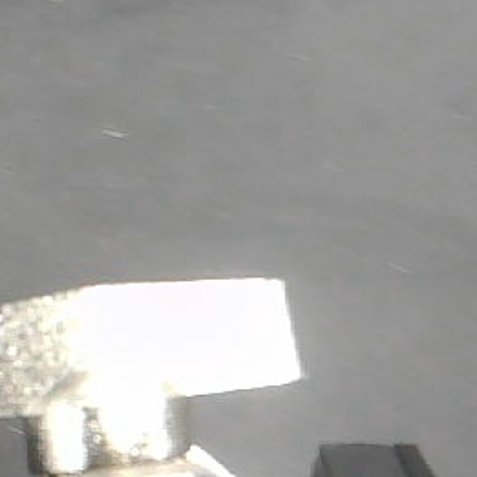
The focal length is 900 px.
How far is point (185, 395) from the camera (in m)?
0.107
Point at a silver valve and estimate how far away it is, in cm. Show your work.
Pixel: (97, 362)
Edges: (88, 288), (112, 464)
Span in the image = √((112 - 88)² + (464 - 288)²) = 178 px
Real span ≈ 2.1 cm
Depth = focal length × real span / span in the image = 900 × 2.1 / 178 = 10.6 cm
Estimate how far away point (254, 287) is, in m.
0.115
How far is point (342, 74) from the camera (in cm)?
56.3
